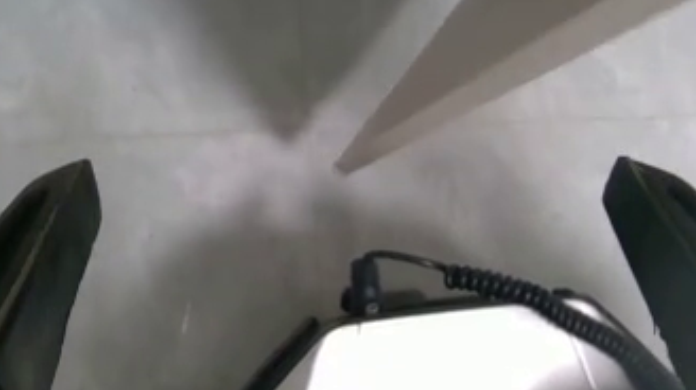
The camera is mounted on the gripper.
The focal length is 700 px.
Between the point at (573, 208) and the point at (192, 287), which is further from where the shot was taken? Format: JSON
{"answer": "point at (573, 208)"}
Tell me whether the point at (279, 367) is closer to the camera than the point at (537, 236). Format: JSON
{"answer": true}
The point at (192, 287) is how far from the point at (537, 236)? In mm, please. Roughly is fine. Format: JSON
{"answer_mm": 421}
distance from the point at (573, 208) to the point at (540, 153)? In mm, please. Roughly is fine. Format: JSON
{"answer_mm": 81}
